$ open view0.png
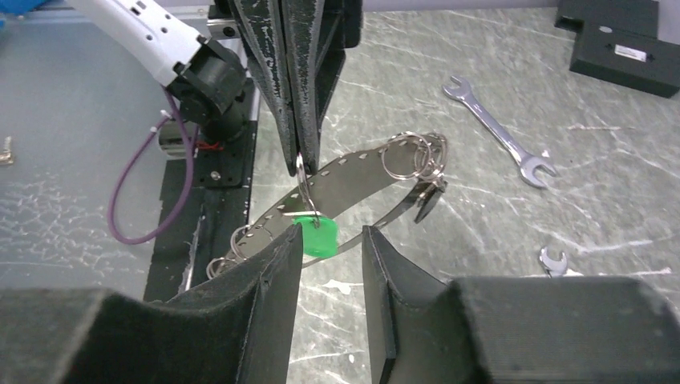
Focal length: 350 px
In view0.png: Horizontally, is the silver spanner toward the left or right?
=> Right.
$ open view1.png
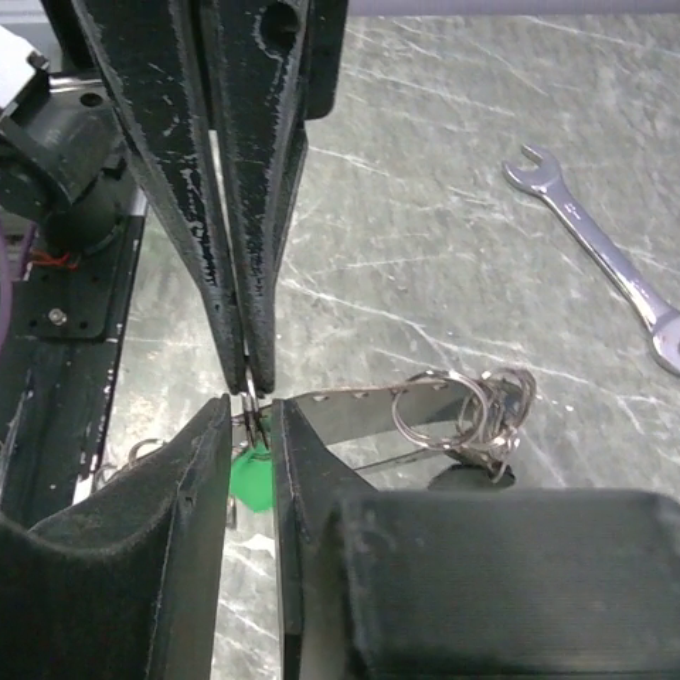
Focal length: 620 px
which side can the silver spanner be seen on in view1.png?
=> Right.
